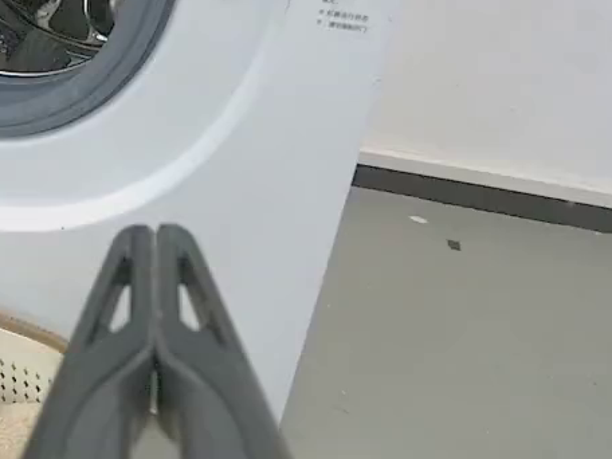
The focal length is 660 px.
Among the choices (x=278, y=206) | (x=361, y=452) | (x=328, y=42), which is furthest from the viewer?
(x=361, y=452)

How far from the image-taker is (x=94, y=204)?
506 mm

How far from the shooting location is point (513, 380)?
842 millimetres

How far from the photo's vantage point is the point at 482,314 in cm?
91.8

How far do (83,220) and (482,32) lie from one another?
0.623 m

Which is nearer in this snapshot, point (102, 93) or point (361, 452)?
point (102, 93)

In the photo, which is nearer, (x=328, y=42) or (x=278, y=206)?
(x=328, y=42)

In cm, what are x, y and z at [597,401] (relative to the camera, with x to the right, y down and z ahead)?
(32.1, 19.4, 84.0)

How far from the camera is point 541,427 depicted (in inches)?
31.26

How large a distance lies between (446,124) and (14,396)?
0.698 metres

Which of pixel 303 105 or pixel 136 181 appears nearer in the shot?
pixel 303 105

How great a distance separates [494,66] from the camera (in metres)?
0.944

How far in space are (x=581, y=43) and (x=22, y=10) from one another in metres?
0.718

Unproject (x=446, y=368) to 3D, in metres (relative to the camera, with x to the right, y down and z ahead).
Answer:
(0.157, 0.162, 0.833)

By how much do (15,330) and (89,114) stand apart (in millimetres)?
215

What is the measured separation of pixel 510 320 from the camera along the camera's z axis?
920 millimetres

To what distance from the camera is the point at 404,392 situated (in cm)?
79.3

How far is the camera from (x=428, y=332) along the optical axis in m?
0.874

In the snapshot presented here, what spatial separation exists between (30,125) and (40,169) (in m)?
0.040

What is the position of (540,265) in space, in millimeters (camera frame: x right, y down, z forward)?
(317, 49, 1023)

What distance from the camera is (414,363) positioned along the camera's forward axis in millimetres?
829

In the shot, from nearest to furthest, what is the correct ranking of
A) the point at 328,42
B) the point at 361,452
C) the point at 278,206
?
the point at 328,42 → the point at 278,206 → the point at 361,452

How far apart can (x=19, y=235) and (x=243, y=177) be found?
20.4 cm
